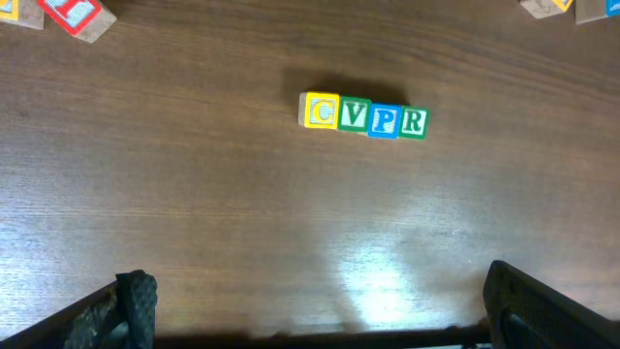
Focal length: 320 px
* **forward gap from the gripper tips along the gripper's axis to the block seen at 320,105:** 8.0 in
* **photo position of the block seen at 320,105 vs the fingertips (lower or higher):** higher
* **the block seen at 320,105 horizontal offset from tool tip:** 0.3 in right
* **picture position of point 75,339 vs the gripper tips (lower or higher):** lower
